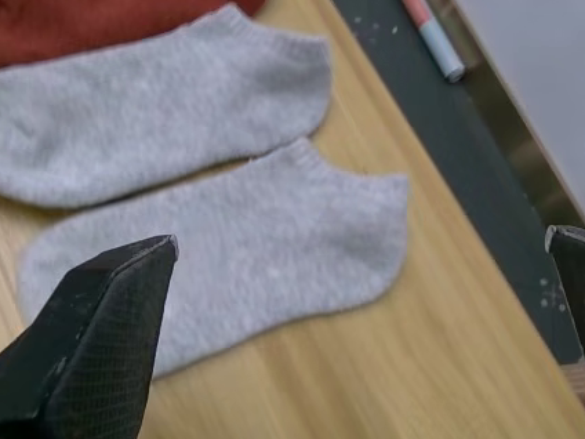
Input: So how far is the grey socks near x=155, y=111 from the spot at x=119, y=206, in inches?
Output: 1.9 inches
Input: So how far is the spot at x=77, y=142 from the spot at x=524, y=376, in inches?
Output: 9.5 inches
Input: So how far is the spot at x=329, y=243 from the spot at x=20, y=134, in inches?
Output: 5.6 inches
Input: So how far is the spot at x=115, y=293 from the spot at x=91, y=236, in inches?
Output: 6.2 inches
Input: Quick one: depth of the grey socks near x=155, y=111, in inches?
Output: 9.8 inches
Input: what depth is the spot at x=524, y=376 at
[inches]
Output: 10.6 inches
